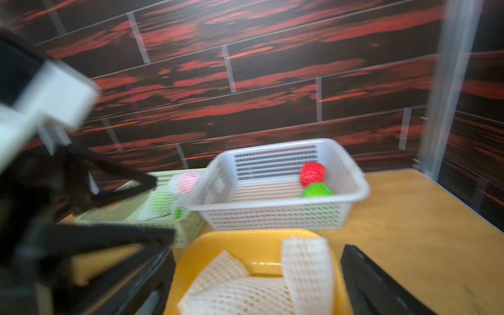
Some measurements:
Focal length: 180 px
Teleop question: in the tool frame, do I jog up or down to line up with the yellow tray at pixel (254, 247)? down
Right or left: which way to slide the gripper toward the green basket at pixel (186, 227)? left
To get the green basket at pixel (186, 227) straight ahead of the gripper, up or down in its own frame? down
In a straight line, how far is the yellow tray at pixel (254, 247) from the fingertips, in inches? 10.1 inches
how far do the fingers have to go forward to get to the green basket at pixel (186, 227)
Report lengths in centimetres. 20.6 centimetres
